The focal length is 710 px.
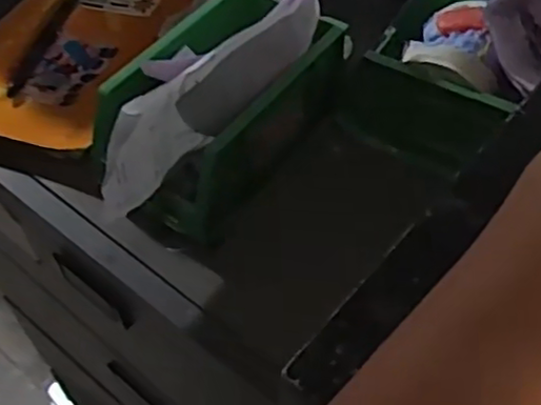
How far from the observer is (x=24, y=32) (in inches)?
23.18

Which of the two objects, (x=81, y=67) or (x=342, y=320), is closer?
(x=342, y=320)

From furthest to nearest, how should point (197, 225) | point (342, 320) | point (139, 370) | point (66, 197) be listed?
point (139, 370)
point (66, 197)
point (197, 225)
point (342, 320)

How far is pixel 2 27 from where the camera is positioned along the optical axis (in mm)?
586

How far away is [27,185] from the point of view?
0.522 meters

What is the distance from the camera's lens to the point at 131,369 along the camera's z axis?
640 millimetres

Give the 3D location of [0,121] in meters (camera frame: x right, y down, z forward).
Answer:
(-0.205, -0.061, 0.540)

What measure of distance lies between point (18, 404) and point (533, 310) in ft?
3.082

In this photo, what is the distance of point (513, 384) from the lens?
153 millimetres

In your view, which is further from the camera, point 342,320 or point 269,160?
point 269,160

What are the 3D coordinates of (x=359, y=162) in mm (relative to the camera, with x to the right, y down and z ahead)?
(69, -31, 545)

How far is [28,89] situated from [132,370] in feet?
0.860

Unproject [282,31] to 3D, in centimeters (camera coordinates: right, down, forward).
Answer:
(0.8, -10.7, 43.9)

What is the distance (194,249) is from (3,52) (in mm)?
245

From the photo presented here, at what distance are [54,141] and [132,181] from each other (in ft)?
0.442

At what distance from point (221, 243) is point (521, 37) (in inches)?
9.32

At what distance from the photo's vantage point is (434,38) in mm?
481

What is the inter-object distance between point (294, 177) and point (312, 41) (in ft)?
0.321

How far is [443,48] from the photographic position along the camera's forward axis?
1.500 feet

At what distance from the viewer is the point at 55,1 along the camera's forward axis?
2.008 feet

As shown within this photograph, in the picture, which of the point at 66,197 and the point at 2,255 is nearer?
the point at 66,197

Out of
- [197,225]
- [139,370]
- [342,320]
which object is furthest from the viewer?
[139,370]

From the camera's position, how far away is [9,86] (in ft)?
1.782
